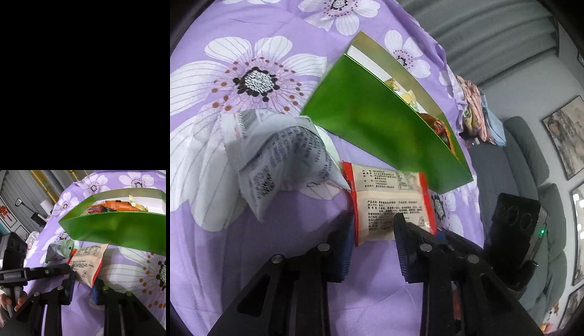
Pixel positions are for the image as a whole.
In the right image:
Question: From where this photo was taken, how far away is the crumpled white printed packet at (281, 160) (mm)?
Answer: 66mm

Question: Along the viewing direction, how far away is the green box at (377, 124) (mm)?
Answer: 141mm

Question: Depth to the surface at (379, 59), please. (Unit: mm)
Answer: 238mm

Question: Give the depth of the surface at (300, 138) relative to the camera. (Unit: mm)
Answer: 71mm

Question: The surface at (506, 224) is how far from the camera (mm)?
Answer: 131mm

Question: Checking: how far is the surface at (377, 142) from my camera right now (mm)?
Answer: 163mm

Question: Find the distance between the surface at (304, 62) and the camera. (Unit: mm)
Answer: 159mm

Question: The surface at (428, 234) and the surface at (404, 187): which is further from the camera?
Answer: The surface at (404, 187)

